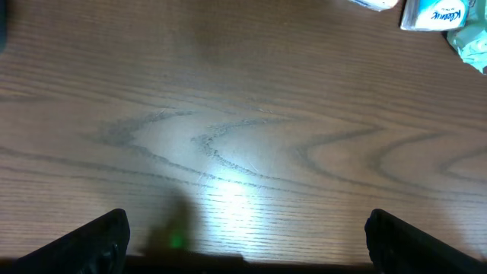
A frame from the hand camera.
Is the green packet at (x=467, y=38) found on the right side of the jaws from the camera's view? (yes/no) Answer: yes
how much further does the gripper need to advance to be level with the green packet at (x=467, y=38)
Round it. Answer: 18 cm along the approach axis.
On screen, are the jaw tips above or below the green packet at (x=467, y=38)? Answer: The jaw tips appear below the green packet at (x=467, y=38) in the 2D image.
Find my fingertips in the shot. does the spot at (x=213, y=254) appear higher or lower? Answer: The spot at (x=213, y=254) is lower in the shot.
